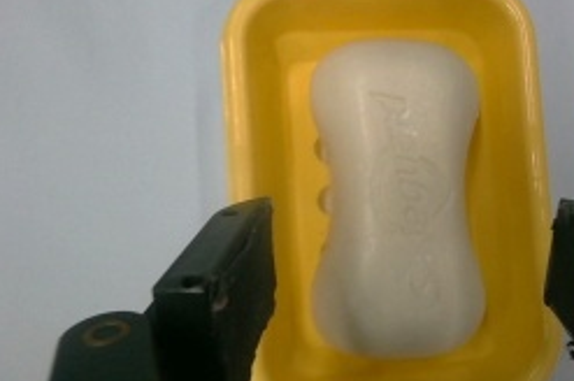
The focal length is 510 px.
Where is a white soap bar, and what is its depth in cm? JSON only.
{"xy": [393, 96], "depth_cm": 13.9}
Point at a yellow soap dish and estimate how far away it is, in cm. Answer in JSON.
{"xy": [303, 12], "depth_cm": 15.2}
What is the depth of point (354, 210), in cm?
14.0
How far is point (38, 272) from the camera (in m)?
0.166
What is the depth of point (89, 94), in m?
0.171
